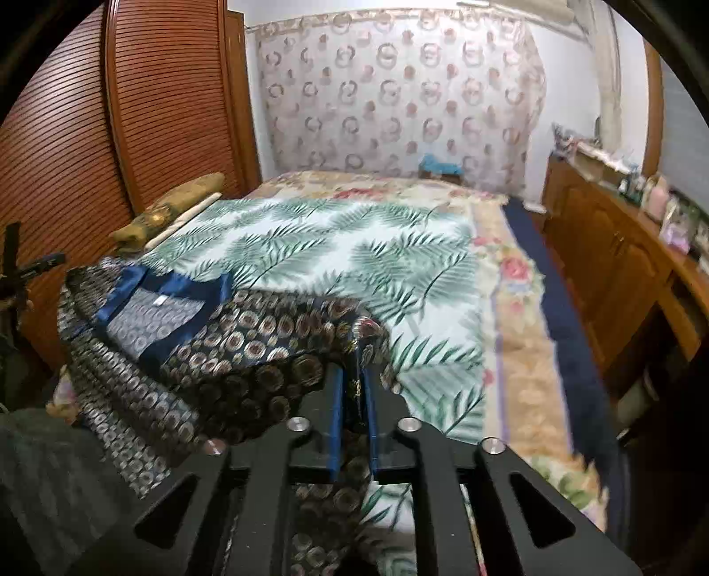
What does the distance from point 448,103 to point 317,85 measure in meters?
1.007

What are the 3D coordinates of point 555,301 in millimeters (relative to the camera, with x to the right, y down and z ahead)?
(616, -13, 687)

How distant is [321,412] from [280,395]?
65mm

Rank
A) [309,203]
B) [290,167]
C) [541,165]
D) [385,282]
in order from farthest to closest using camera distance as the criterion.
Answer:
1. [290,167]
2. [541,165]
3. [309,203]
4. [385,282]

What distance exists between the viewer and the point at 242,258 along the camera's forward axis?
393mm

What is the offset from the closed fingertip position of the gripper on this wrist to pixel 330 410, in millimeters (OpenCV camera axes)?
(-8, -2, -42)

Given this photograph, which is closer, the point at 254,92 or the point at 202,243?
the point at 202,243

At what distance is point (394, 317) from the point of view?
0.947 ft

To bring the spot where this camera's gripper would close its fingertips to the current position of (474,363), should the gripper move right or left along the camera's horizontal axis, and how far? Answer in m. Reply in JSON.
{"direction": "right", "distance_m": 0.114}

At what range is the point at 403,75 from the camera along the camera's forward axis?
1506mm

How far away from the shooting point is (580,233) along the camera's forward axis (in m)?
1.187

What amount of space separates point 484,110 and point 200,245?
2064mm

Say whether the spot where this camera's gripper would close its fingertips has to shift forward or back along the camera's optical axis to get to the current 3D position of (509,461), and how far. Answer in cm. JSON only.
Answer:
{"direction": "back", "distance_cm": 7.1}

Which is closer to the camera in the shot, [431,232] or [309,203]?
[431,232]

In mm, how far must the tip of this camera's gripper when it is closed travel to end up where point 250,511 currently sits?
87

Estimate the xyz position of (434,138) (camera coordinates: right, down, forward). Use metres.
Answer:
(0.625, -1.247, 1.762)

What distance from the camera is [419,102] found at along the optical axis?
1619 mm

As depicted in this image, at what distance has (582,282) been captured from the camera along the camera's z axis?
1.177m

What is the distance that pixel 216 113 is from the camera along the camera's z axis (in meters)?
1.048

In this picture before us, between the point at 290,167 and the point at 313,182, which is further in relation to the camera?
the point at 290,167

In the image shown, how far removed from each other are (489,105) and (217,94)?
175.8 centimetres

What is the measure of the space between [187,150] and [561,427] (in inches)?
62.56

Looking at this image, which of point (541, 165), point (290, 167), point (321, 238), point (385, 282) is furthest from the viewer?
point (290, 167)

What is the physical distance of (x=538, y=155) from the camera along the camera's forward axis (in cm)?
154.8

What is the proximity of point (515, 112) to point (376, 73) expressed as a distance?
41.23 inches

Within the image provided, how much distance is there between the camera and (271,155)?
7.235 feet

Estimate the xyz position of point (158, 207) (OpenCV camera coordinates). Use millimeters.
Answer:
(-433, -224, 502)
